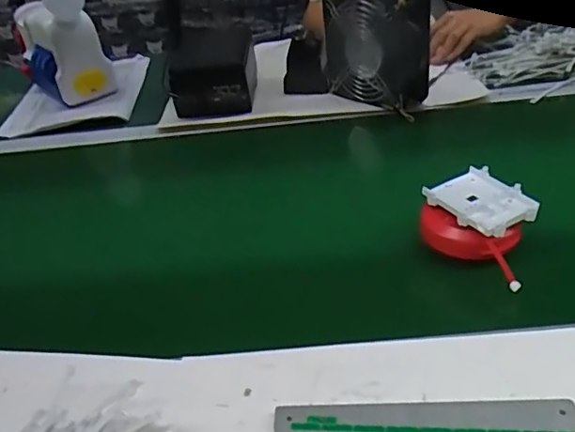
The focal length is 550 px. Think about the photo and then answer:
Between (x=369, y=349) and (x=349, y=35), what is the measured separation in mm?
511

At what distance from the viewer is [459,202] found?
488 mm

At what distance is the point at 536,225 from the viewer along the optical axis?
985 millimetres

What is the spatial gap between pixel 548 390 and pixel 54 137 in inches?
27.30

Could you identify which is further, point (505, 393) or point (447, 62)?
point (447, 62)

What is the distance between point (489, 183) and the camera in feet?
1.685

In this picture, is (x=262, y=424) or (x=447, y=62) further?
(x=447, y=62)

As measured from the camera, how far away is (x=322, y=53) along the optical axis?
84.2 cm

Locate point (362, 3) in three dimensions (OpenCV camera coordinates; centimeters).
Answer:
(10.3, -29.3, 75.2)

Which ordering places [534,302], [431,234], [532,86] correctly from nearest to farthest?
1. [431,234]
2. [532,86]
3. [534,302]

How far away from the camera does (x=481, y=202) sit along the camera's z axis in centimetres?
49.0

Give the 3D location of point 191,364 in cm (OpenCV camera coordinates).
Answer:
(-7.4, 11.4, 41.8)

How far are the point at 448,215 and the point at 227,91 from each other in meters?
0.432

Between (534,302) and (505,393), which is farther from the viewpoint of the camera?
(534,302)

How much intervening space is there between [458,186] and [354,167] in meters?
0.411

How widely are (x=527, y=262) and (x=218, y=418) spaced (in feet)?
2.584

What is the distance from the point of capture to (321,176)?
944 millimetres

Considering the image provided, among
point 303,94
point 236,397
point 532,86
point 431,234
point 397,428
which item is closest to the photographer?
point 397,428

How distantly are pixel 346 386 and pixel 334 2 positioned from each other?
1.878ft

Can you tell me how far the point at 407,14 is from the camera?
0.699m

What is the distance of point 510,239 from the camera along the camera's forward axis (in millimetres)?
475

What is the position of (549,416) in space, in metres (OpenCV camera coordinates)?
(0.171, 0.131, 0.357)

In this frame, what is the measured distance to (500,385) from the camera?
0.388 meters
